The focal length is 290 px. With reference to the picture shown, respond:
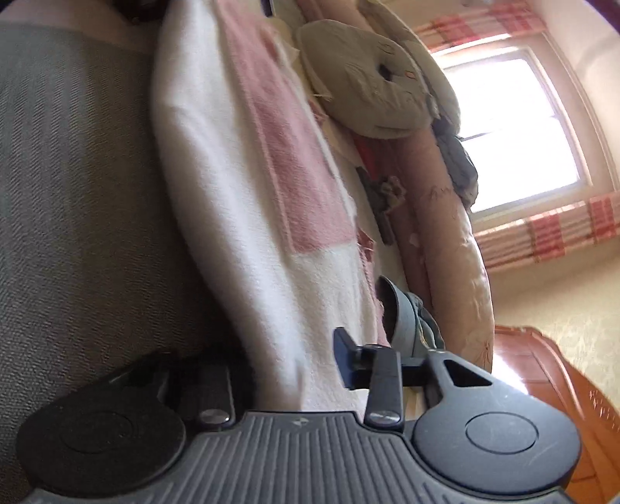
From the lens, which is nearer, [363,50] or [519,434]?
[519,434]

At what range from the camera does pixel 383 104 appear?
1.589 feet

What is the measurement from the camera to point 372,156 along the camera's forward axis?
25.38 inches

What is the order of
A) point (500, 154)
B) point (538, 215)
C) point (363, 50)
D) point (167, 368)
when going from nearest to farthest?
point (167, 368)
point (363, 50)
point (538, 215)
point (500, 154)

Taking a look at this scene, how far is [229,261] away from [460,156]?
76.0cm

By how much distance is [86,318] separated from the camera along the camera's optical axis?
0.251ft

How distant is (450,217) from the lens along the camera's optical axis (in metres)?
0.63

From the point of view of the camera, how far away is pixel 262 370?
0.09 m

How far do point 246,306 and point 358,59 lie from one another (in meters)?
0.60

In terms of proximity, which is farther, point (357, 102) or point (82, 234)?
point (357, 102)

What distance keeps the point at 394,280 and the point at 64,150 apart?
54.5 cm

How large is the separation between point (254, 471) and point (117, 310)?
7.7cm

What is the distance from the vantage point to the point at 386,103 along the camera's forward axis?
0.49 meters

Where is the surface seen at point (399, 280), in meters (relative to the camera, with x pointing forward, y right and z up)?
(0.582, 0.208, -0.030)

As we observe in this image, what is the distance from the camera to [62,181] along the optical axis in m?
0.08

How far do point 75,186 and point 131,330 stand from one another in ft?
0.19

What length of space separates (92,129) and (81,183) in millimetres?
28

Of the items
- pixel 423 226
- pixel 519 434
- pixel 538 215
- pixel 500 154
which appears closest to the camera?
pixel 519 434

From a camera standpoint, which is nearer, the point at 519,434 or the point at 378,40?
the point at 519,434

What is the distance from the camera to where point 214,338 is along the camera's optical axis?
115 millimetres

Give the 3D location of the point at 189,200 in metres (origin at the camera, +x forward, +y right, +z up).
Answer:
(0.094, -0.039, 0.023)

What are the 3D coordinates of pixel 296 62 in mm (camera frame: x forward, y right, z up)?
(418, -6, 358)

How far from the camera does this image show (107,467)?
0.04 meters
